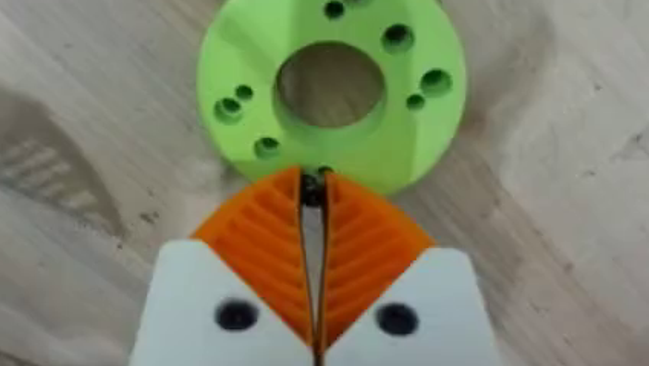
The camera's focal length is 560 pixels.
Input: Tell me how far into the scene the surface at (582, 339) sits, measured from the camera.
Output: About 26.0 cm
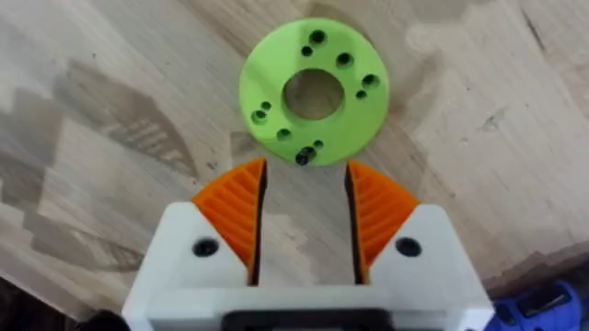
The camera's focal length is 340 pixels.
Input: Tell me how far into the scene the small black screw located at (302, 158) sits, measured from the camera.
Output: About 21.3 cm
